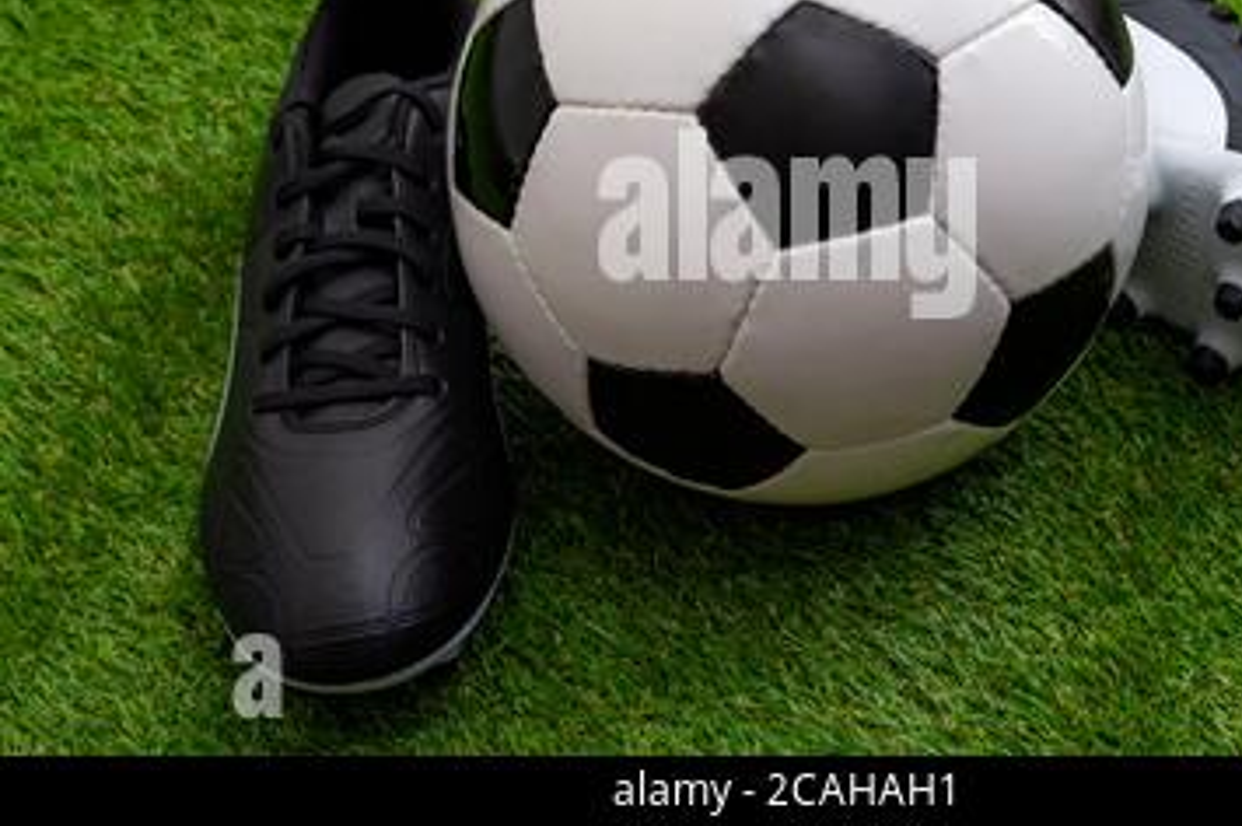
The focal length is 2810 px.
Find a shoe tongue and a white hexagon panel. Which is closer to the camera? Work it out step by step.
Shoe tongue: pixel (344, 218), depth ≈ 96.9 cm
White hexagon panel: pixel (1037, 148), depth ≈ 83.7 cm
Comparison: 83.7 < 96.9
Closer: white hexagon panel
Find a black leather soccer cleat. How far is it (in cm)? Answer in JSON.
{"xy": [358, 351], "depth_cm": 93.5}
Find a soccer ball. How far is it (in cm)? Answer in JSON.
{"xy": [767, 82], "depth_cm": 81.8}
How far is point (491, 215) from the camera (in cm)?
86.5
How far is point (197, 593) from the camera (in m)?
0.93
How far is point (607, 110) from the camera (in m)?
0.83
